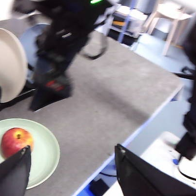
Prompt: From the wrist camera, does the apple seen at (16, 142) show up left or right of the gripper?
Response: Left.

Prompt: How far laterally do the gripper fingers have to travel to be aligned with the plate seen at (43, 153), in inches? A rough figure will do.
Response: Left by 3 inches.

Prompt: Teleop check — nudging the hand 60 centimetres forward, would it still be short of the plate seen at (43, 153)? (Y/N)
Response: N.

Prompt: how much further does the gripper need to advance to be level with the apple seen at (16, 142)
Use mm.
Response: About 314 millimetres.

